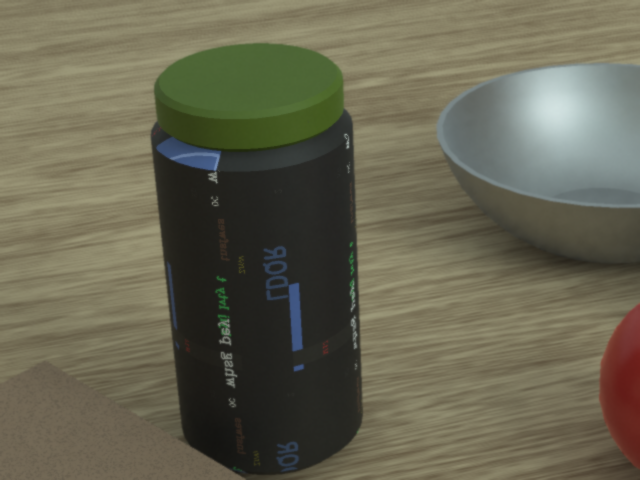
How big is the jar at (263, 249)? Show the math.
True size ≈ 16.2 cm
Endpoints: (242, 44), (287, 472)
Size in the image = √((287 - 242)² + (472 - 44)²) = 430 px
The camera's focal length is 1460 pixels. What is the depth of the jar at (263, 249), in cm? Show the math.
Depth = focal length · true size / size in the image = 1460 · 16.2 / 430 = 55.0 cm
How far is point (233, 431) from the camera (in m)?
0.55
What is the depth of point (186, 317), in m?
0.54
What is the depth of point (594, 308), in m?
0.66
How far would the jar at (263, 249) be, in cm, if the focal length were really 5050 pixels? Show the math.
Depth = focal length · true size / size in the image = 5050 · 16.2 / 430 = 190.3 cm
